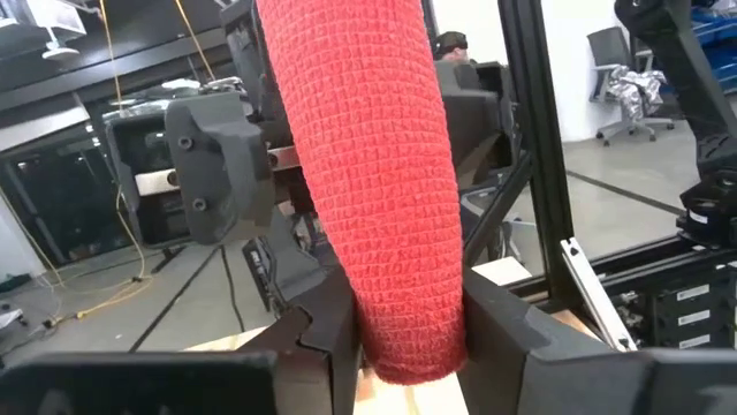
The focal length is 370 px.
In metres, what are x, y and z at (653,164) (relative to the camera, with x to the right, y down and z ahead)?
(2.415, -0.401, 3.154)

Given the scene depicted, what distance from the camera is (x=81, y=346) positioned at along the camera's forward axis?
8.703 ft

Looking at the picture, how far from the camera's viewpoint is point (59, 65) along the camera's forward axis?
12.468 ft

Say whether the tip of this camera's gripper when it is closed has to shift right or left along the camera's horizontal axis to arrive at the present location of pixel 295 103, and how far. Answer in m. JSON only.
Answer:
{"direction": "left", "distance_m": 0.026}

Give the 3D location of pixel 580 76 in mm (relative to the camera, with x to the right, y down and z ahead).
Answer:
(2199, -1408, 3873)

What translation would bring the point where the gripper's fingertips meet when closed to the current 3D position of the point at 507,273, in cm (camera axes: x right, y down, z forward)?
(23.1, 9.1, 54.8)

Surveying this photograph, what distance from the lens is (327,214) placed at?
0.269 ft

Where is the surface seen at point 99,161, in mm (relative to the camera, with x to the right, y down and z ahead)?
(-2930, -531, 3985)

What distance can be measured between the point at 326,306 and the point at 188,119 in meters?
0.11

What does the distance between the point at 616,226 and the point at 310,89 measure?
2.85 m

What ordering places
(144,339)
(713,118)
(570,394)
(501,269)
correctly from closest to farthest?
(570,394) < (713,118) < (501,269) < (144,339)

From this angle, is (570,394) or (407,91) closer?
(570,394)

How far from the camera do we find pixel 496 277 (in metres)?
0.66

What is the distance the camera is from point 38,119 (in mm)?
3831

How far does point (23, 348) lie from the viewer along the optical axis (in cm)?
283.9

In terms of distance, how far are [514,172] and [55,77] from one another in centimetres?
496.4

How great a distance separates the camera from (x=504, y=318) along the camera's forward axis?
0.226 ft

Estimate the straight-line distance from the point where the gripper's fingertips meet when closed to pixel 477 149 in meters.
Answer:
0.06

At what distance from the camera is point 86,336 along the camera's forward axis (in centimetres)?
278.8

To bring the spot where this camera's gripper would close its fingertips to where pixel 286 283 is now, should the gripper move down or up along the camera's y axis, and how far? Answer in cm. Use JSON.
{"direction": "down", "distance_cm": 7.3}

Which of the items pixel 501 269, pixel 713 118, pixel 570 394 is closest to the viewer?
pixel 570 394

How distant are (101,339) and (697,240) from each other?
3.37 metres

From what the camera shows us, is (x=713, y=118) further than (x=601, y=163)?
No

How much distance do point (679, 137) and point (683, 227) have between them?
396.6 centimetres

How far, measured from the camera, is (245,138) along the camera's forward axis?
122 mm

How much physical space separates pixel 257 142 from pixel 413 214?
0.220 feet

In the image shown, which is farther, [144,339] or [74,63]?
[74,63]
